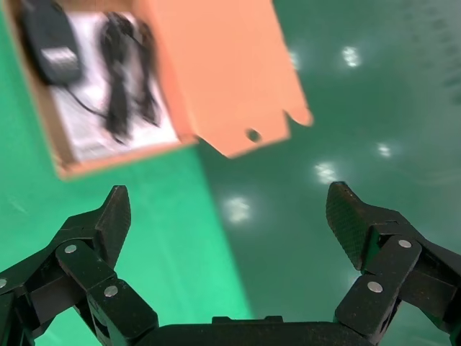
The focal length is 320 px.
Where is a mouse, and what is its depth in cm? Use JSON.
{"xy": [50, 39], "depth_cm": 37.4}
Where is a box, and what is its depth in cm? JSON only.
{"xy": [225, 75], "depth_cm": 47.5}
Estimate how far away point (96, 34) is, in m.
0.438
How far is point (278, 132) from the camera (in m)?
0.503
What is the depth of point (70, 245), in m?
0.102
